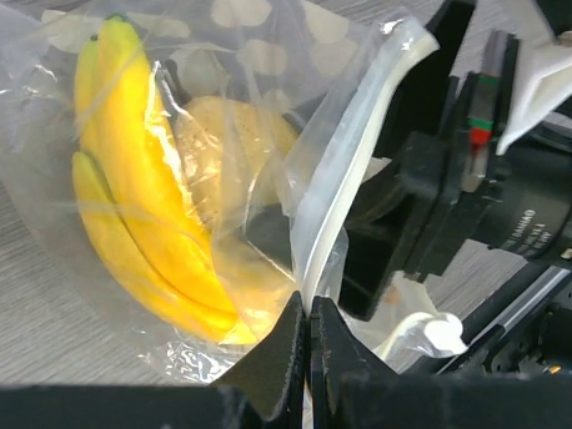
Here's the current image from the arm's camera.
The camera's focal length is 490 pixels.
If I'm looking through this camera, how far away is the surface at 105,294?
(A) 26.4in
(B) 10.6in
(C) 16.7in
B
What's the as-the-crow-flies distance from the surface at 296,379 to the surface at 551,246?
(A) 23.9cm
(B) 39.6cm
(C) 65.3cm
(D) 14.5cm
D
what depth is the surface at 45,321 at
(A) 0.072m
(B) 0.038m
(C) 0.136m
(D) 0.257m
D
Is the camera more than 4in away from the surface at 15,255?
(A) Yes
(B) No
A
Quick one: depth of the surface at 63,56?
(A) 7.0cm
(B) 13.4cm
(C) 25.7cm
C
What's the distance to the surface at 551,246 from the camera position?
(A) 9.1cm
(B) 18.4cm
B
